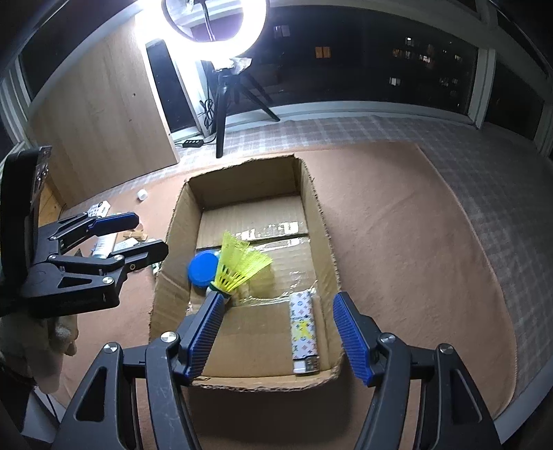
which is deeper the open cardboard box at pixel (311, 194) or the patterned lighter at pixel (303, 332) The more distant is the open cardboard box.
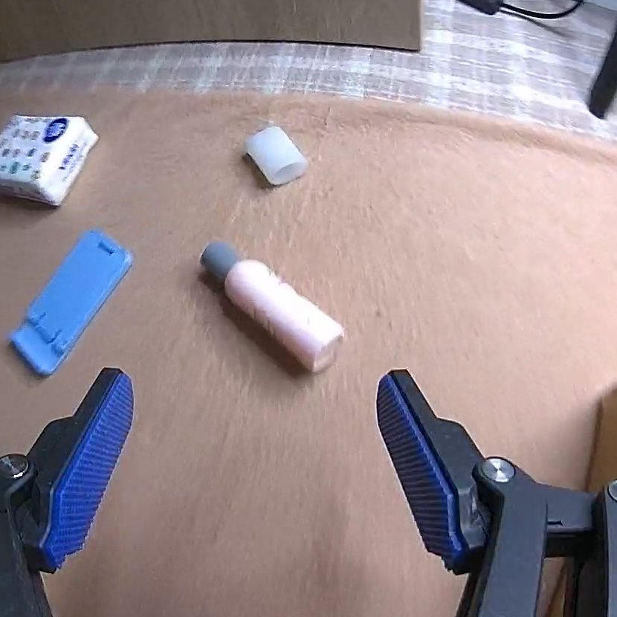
which is deeper the pink bottle at pixel (275, 309) or the tissue pack at pixel (37, 159) The more distant is the tissue pack.
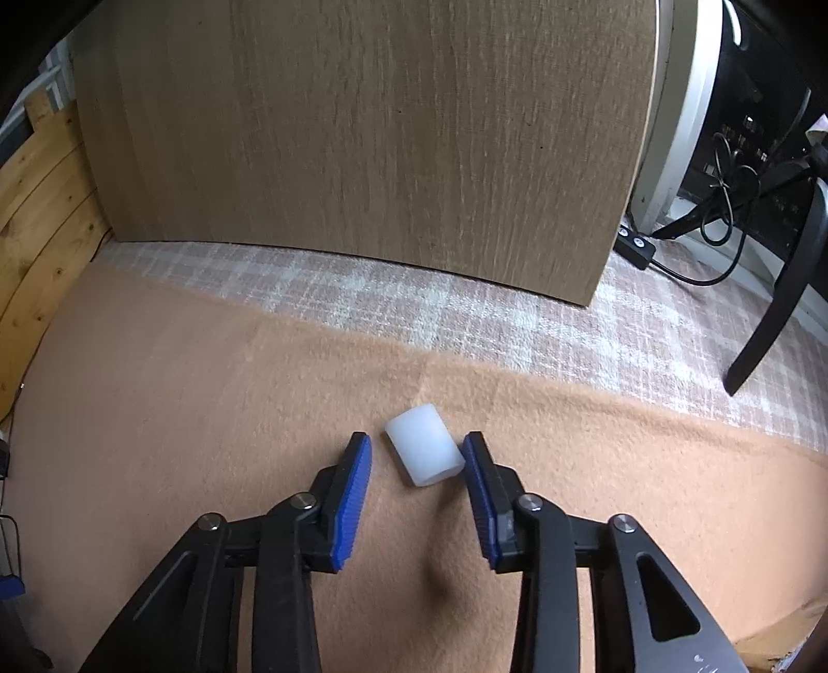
which is deeper the fuzzy tan blanket at pixel (154, 393) or the white plastic cylinder at pixel (424, 452) The more distant is the fuzzy tan blanket.
